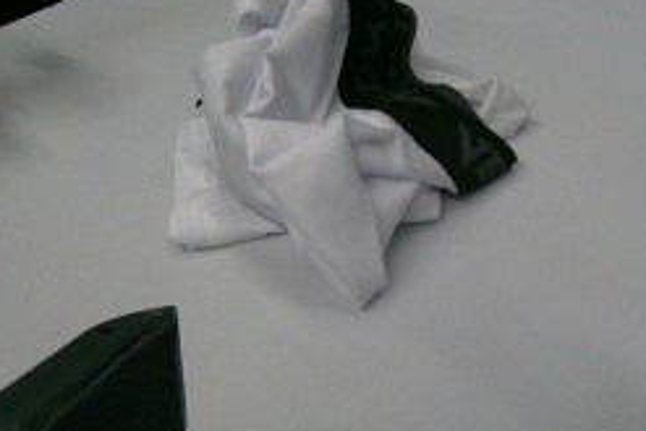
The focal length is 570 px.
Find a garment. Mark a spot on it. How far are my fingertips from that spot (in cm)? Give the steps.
Where the fingertips would meet: at (446, 315), depth ≈ 11.2 cm
Garment: at (304, 168), depth ≈ 20.7 cm
Forward = object depth - fingertip depth = 20.7 - 11.2 = 9.5 cm
Right of the fingertips ≈ -4.4 cm
Down from the fingertips ≈ -4.8 cm
Straight-line distance = sqrt(forward^2 + right^2 + down^2) = sqrt(9.5^2 + (-4.4)^2 + (-4.8)^2) = 11.5 cm
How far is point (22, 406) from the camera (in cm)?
6.1
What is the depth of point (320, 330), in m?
0.217
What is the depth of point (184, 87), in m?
0.373
